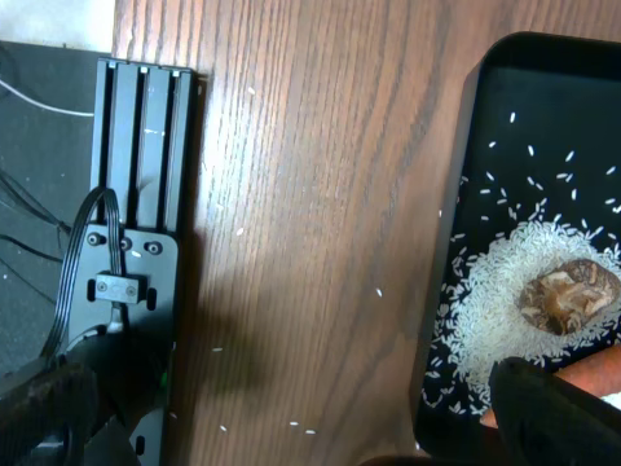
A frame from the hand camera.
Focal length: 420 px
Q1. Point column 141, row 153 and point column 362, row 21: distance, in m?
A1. About 0.17 m, straight-line.

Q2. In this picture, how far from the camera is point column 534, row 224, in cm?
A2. The camera is 29 cm from point column 534, row 224.

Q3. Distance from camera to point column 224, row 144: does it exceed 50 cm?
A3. No

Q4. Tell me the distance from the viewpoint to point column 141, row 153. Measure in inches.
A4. Roughly 10 in from the viewpoint.

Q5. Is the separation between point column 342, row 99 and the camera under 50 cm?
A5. Yes

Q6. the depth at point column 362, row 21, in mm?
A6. Estimated at 271 mm.

